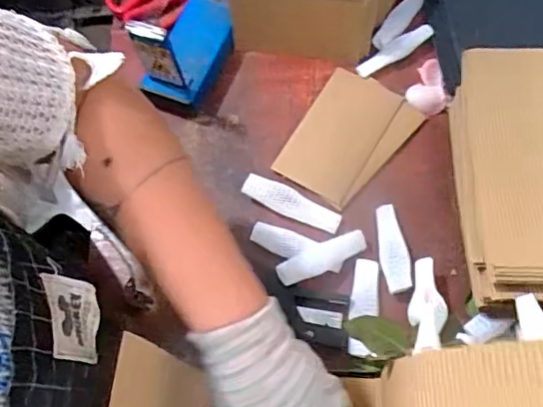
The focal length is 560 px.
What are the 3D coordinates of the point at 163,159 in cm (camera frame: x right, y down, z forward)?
(-6.8, -2.8, 35.5)

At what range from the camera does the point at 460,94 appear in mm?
554

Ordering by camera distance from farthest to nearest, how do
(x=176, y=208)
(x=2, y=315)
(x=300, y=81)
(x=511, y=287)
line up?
1. (x=300, y=81)
2. (x=511, y=287)
3. (x=176, y=208)
4. (x=2, y=315)

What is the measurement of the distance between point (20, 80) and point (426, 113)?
0.41m

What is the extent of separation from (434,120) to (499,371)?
0.37 metres

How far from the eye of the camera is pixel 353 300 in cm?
50.2

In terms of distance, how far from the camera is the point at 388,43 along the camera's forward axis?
0.60 metres

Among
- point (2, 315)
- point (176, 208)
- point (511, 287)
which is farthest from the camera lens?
point (511, 287)

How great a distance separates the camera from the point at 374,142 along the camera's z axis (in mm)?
563

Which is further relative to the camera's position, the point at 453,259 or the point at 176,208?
the point at 453,259

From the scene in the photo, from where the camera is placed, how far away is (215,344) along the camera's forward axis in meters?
0.34

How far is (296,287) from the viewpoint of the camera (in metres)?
0.50

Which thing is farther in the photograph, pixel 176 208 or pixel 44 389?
pixel 176 208

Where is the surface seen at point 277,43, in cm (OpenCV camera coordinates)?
(0.7, -17.5, 60.9)

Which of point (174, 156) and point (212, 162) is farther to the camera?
point (212, 162)

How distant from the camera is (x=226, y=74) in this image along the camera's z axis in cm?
60.8

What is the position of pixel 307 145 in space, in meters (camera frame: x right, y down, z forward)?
(0.037, -0.060, 0.570)

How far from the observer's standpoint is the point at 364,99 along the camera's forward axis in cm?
58.3

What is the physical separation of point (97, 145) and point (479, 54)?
0.36m

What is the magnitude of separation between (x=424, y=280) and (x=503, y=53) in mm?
226

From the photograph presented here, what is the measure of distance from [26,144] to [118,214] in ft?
0.22

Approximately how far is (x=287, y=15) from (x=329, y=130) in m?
0.13

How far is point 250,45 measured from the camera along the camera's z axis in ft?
2.02
